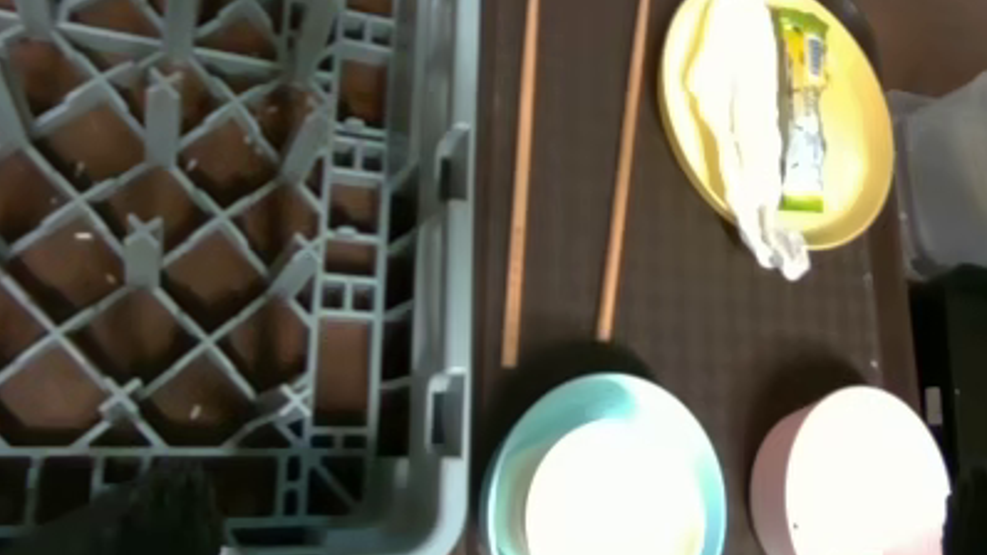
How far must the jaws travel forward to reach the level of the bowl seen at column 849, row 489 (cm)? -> 27.2
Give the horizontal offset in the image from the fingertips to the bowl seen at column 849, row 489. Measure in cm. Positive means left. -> -15.8
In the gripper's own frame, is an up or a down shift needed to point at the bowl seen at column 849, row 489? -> down
